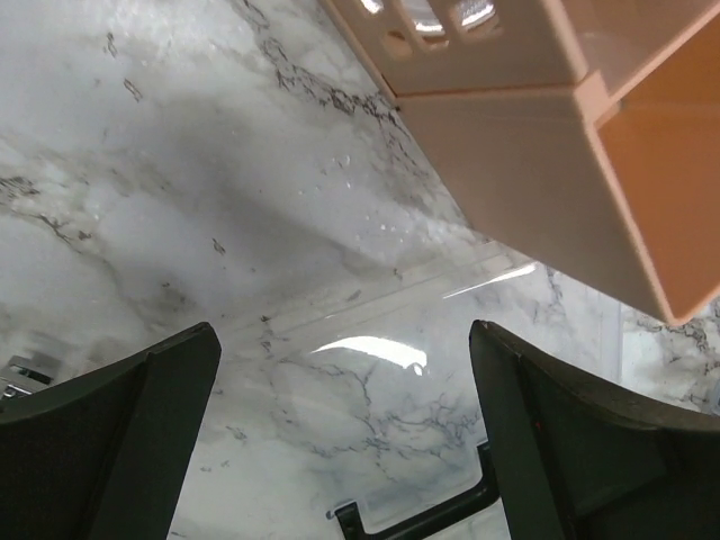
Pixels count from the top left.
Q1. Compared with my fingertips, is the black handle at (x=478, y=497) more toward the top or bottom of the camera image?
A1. bottom

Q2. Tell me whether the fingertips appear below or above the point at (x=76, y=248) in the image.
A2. below

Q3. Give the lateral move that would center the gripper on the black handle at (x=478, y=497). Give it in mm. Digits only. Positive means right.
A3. 61

